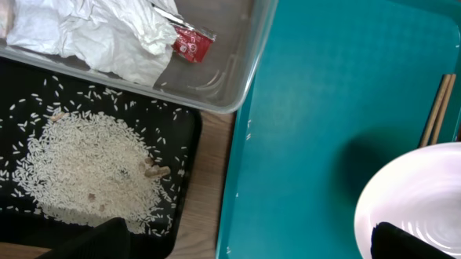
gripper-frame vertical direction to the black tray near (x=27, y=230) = down
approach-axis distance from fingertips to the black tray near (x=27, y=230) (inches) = 5.8
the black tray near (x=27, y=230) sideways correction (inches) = left: 10.4
